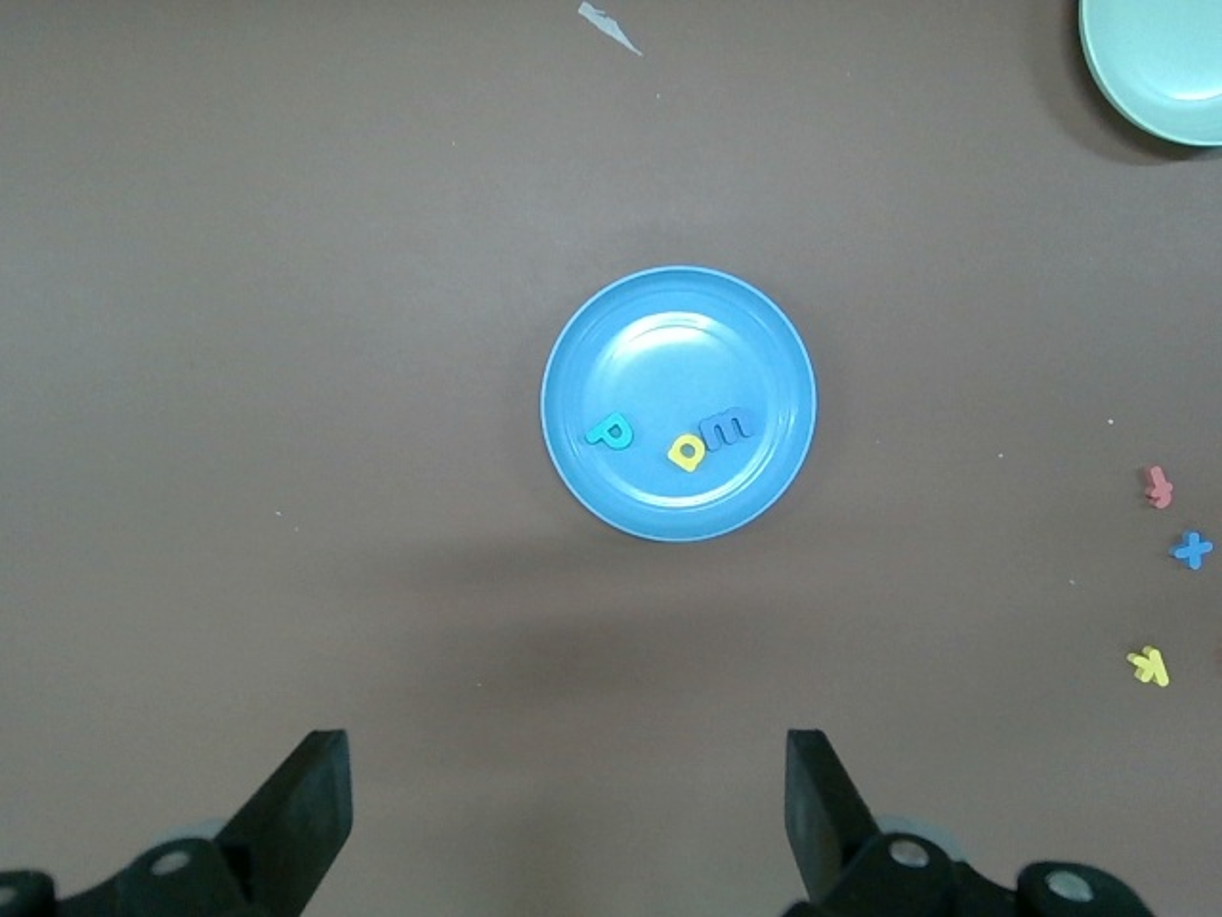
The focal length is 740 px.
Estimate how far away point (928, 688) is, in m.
0.587
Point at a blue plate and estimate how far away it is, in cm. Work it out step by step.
Location: (676, 405)
Edge pixels: (581, 501), (775, 306)
Size in the image = √((775 − 581)² + (501 − 306)²) = 275 px
Real size ≈ 19.5 cm
Depth = focal length × real size ÷ size in the image = 740 × 19.5 ÷ 275 = 52.5 cm
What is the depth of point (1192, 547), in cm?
57.2
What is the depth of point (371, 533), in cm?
56.2
